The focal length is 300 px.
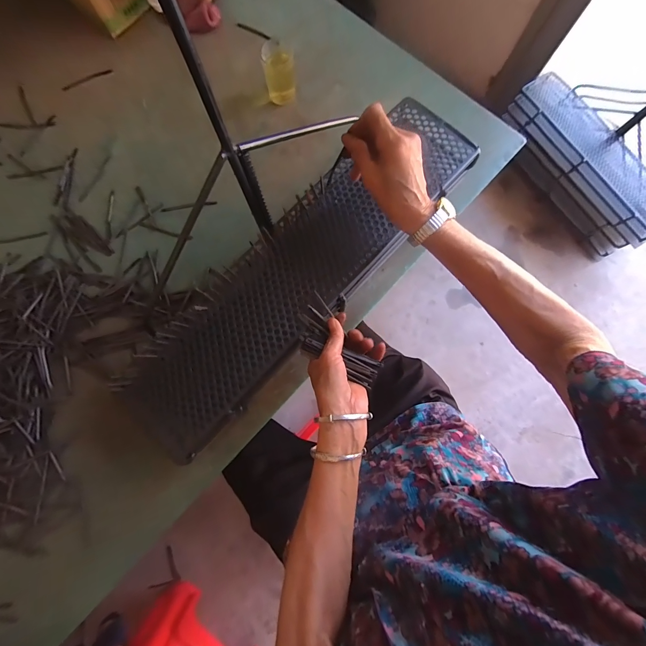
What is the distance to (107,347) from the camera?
0.499 m

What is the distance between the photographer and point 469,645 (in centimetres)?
19.5

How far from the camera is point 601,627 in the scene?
0.168m

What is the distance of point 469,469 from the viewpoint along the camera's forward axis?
0.399 meters

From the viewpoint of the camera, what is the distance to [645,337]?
111.7cm

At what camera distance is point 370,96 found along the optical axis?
566mm

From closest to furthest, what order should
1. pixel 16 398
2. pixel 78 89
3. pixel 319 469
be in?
pixel 319 469, pixel 16 398, pixel 78 89

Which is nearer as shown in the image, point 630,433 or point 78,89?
point 630,433

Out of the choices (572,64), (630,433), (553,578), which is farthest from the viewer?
(572,64)

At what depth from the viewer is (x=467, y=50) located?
1256 mm

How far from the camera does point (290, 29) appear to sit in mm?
597

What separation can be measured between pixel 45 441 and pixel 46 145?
52.2cm

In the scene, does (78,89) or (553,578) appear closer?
(553,578)

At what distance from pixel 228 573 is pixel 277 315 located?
3.623 ft

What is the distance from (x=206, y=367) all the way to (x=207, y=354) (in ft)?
0.057

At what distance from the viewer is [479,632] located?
0.201m

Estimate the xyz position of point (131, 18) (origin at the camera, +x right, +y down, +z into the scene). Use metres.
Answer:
(-0.366, -0.582, 0.583)

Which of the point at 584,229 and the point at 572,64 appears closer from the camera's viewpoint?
the point at 584,229

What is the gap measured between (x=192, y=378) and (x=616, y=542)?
42.3 cm

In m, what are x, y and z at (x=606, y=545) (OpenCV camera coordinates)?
(0.189, 0.149, 0.204)

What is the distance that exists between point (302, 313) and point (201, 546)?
108.0cm

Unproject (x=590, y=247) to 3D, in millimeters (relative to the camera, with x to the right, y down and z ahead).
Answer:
(1008, -283, 1147)

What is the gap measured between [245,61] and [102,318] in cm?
56.1
